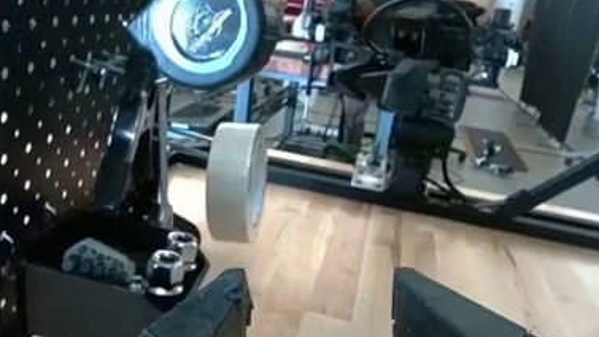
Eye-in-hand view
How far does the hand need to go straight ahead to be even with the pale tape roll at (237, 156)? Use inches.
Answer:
13.4 in
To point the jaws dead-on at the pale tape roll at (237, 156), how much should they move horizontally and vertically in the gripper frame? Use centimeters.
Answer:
left by 4.7 cm, then down by 5.9 cm
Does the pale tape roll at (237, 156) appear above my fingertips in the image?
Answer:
yes
